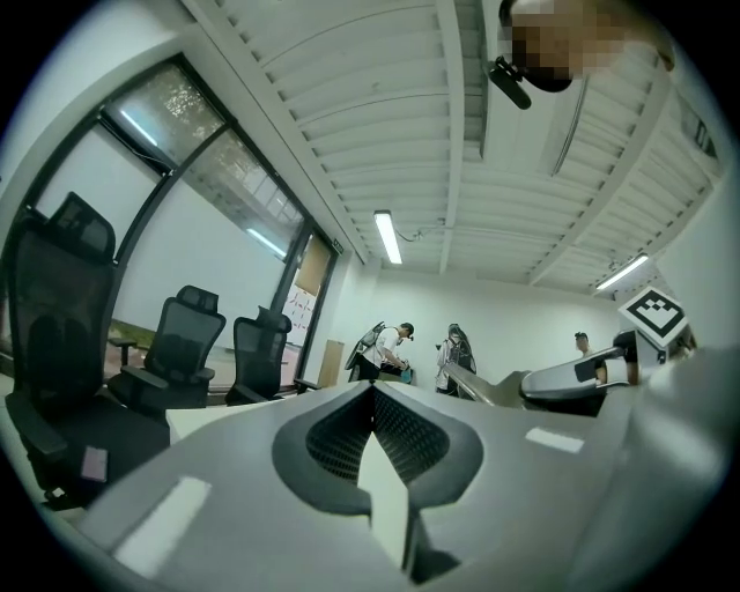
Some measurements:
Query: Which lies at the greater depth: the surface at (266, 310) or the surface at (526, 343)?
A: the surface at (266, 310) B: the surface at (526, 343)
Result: B: the surface at (526, 343)
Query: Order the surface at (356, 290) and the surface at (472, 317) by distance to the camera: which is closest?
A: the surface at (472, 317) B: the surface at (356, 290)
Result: A: the surface at (472, 317)
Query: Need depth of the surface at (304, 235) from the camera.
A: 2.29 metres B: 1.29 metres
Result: A: 2.29 metres
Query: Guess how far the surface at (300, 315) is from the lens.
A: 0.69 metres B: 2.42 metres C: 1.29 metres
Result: B: 2.42 metres
